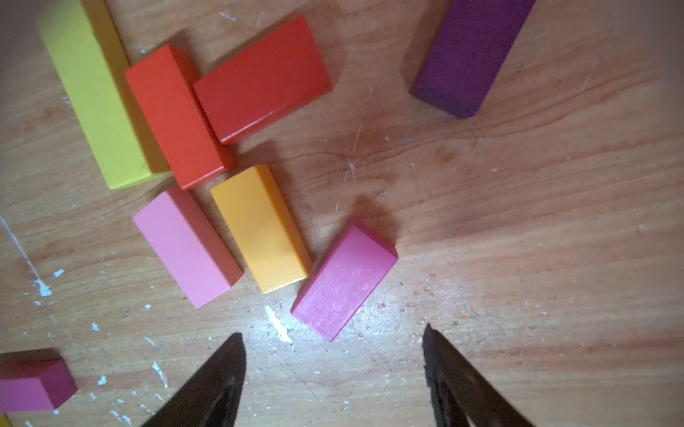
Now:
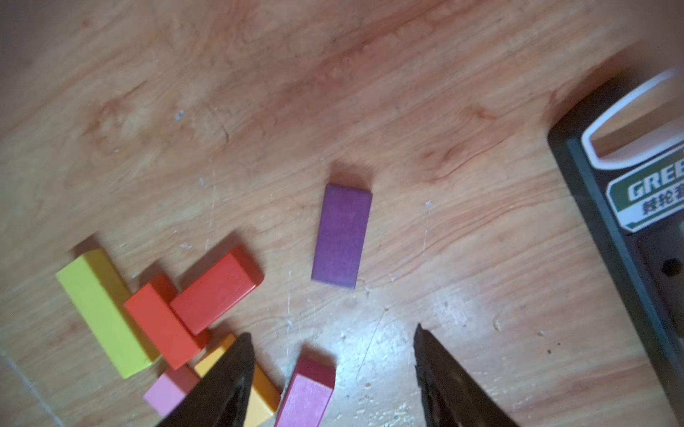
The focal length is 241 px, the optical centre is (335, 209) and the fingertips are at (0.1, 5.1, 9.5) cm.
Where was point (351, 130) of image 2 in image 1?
out of view
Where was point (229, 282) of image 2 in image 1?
[280, 78]
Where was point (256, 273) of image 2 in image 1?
[323, 78]
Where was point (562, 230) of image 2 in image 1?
out of view
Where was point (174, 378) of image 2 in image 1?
[178, 201]
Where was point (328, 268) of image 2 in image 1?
[440, 85]
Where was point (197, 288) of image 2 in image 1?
[232, 73]
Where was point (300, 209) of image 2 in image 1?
out of view
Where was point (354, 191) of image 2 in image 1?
out of view
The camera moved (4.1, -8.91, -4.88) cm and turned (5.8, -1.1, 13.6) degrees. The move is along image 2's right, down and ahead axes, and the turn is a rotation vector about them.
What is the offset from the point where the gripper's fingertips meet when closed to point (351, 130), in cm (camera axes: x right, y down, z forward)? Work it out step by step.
Match in image 1: out of view, so can't triangulate
Depth ≈ 15.6 cm
Right of the camera ≈ 1.1 cm
Down from the camera ≈ -4.8 cm
From the fingertips = (right, down, depth) - fingertips = (1.1, -4.8, 15.6) - (0.1, 5.1, 9.5) = (1.0, -9.9, 6.1) cm
If I closed now, would that point be between the fingertips? no
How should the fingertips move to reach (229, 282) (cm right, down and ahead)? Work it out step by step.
Match in image 1: (280, 78)
Lens distortion: small
Without the rotation = (280, 78) rotated by (-5.8, 1.1, -13.6) degrees = (262, 123)
Shift in y = 123 - 282 = -159 px
Pixels from centre = 123 - 209 = -86 px
Depth = (focal length · move down - pixels from centre · move ahead) / shift = (241 · (-8.91) - (-86) · (-4.88)) / (-159) = (-2147.31 - 419.68) / (-159) = -2566.99 / (-159) = 16.1 cm
Right of the camera ≈ -7.1 cm
Down from the camera ≈ 4.6 cm
From the fingertips = (right, down, depth) - fingertips = (-7.1, 4.6, 16.1) - (0.1, 5.1, 9.5) = (-7.2, -0.5, 6.6) cm
If I closed now, would that point be between the fingertips? no
